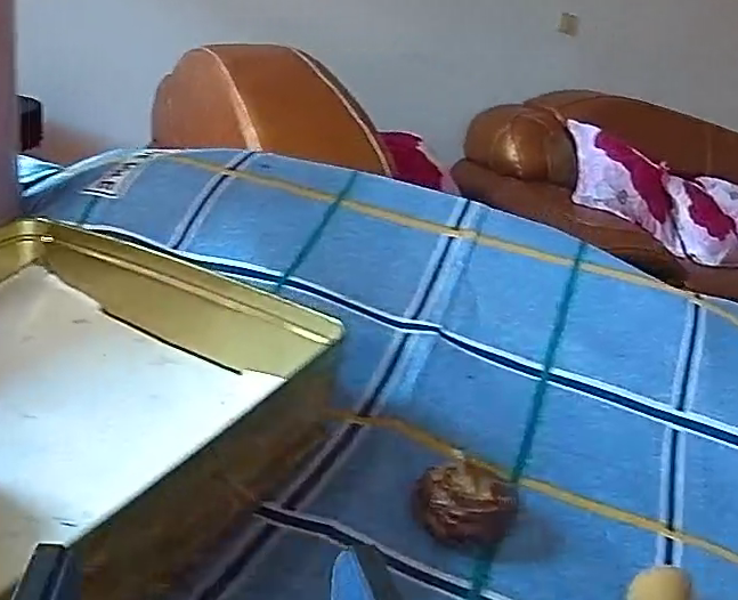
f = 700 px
### Is pixel column 688, row 501 less than 20 centimeters out from the lens? Return a boolean.
False

### Find the distance between pixel column 519, row 3 and the camera. In centimeters, please. Number only.
264.0

### Okay, pixel column 299, row 322 versus pixel column 358, row 204: which one's closer to the camera?
pixel column 299, row 322

### Which object, pixel column 613, row 128 or pixel column 383, row 299, has more distance to the camera?
pixel column 613, row 128

